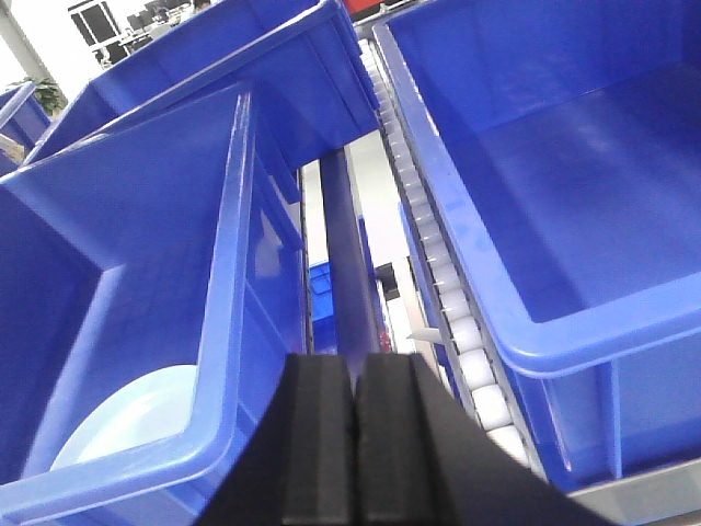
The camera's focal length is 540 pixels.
| pale blue-white plate position in the image | (138, 423) |
| the point at (286, 386) depth estimate | 9.8 cm |
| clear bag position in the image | not in this picture |
| the point at (408, 475) distance from lens | 8.0 cm |
